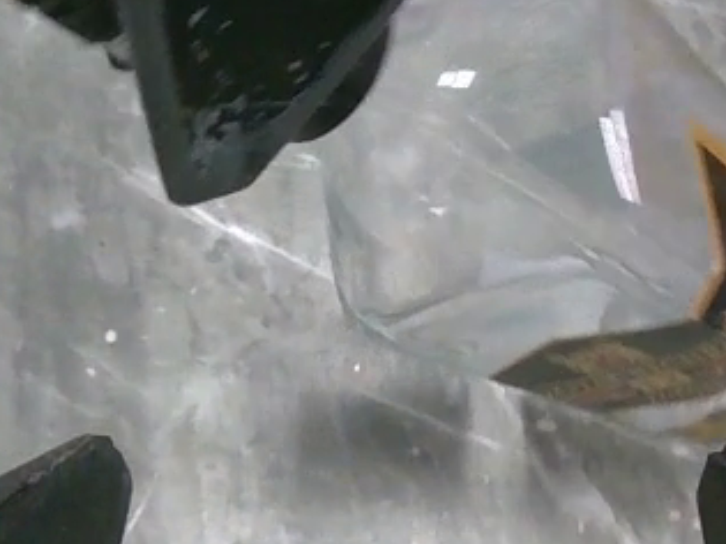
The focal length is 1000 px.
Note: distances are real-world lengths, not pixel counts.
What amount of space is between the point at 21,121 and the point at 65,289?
0.163 feet

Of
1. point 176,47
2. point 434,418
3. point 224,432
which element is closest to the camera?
point 176,47

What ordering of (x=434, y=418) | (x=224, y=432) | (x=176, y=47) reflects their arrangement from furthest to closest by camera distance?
(x=434, y=418) > (x=224, y=432) > (x=176, y=47)

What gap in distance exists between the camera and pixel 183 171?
0.449 feet

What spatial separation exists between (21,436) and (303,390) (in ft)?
0.24

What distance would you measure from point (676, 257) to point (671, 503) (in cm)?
14.6

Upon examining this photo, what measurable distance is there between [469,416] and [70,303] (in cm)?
11.7

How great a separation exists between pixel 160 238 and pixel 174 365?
0.04 metres

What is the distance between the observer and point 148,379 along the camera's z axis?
26.9 centimetres

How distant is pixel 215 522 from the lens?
260 millimetres

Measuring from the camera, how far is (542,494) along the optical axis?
295 millimetres

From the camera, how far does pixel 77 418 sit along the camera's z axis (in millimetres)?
259

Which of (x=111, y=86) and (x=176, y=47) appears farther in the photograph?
(x=111, y=86)

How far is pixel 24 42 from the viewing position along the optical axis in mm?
292

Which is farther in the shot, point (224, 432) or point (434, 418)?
point (434, 418)

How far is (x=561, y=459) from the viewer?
0.30 meters

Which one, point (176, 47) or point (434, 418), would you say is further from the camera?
point (434, 418)

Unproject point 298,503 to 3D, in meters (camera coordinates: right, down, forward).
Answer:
(-0.017, 0.063, 0.270)

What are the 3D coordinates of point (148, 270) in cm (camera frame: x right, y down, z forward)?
(-5.8, 0.0, 28.0)

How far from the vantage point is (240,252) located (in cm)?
29.0

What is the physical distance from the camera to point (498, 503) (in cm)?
28.9

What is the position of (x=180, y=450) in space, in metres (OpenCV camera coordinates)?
(-0.047, 0.047, 0.265)
